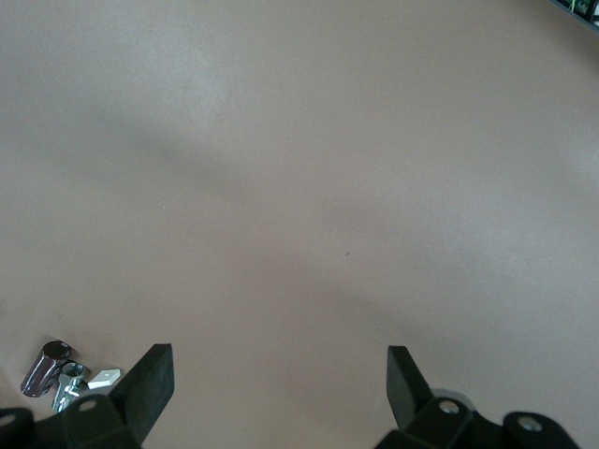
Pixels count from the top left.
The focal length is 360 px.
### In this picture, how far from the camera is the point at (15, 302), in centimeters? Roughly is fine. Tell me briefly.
It's 42 cm away.

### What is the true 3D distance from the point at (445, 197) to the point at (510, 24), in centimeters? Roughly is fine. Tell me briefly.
They're about 18 cm apart.

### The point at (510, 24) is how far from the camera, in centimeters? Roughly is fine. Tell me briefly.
35 cm or so.

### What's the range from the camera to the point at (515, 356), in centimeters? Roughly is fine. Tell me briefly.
It's roughly 42 cm from the lens.

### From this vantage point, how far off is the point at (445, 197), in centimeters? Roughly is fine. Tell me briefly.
It's 38 cm away.

